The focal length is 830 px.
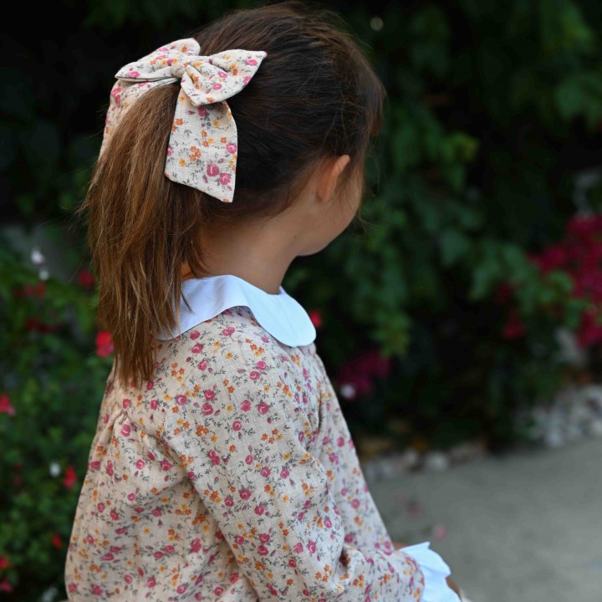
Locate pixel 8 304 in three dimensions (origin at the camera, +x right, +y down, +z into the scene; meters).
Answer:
(-0.76, 0.01, 2.18)

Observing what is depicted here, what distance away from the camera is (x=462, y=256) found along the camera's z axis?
2768mm

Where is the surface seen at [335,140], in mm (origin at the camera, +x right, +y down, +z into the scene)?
(51, -235, 1221)

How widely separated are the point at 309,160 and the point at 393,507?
1929mm

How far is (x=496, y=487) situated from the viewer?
2.96m

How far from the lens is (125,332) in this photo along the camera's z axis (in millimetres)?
1162

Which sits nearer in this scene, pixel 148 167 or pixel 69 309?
pixel 148 167

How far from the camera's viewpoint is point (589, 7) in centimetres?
304

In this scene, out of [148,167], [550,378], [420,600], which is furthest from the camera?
[550,378]

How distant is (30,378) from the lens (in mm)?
2098

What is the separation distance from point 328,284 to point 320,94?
1.57 m

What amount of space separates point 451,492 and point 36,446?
158 cm

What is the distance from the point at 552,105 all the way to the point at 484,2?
43cm

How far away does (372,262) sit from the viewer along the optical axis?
268cm

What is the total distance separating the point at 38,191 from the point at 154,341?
1636mm

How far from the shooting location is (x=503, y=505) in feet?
9.34

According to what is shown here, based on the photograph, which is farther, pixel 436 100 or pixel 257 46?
pixel 436 100

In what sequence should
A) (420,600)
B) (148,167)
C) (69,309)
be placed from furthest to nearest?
(69,309)
(420,600)
(148,167)

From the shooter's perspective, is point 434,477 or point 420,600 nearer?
point 420,600

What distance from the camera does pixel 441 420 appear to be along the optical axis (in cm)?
325

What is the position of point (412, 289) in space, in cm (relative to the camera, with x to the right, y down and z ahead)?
(38, -4, 282)

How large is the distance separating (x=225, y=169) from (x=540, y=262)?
224cm

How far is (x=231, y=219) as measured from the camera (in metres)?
1.18
